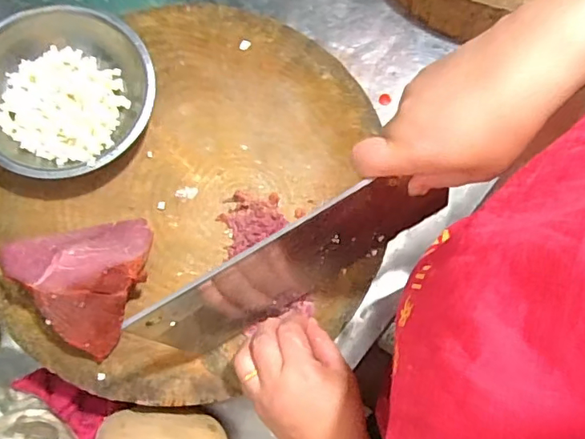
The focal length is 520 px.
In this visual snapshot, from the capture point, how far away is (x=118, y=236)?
0.432 metres

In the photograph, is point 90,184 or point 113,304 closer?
point 113,304

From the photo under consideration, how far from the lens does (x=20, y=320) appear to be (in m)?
0.454

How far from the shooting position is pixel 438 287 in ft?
0.909

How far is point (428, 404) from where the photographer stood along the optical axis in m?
0.236

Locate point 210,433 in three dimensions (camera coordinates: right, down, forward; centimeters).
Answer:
(-7.3, 19.1, 45.5)

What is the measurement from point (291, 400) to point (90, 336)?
17.2 centimetres

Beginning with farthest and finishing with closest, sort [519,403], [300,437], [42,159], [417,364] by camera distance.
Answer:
1. [42,159]
2. [300,437]
3. [417,364]
4. [519,403]

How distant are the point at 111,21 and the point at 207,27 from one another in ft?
0.299

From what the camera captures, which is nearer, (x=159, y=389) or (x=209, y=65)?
(x=159, y=389)

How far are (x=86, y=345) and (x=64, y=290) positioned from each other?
2.00 inches

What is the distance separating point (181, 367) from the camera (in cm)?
43.7

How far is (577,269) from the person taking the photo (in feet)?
0.631

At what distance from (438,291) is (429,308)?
10mm

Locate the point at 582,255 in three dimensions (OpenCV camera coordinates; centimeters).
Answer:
(11.1, 1.4, 19.2)

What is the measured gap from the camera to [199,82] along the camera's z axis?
524 mm

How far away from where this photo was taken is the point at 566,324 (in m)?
0.190

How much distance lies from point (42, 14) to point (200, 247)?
0.252m

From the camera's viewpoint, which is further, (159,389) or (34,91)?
(34,91)

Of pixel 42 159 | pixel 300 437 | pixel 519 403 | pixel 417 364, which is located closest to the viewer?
pixel 519 403

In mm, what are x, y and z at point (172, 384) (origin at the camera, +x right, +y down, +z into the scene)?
(-101, 139, 434)

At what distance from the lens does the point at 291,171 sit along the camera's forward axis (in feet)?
1.617

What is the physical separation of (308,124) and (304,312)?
182mm
